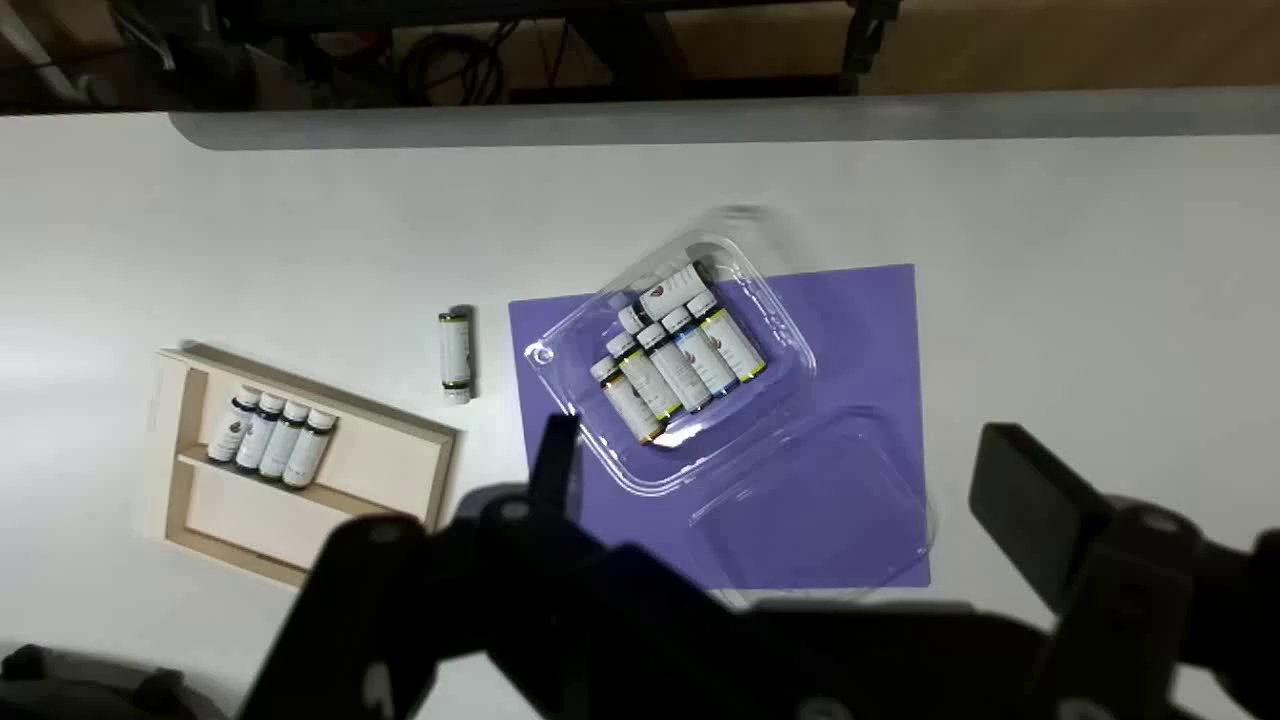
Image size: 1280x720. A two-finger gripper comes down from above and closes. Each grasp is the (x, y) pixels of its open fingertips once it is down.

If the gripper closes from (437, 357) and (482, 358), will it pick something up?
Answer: Yes

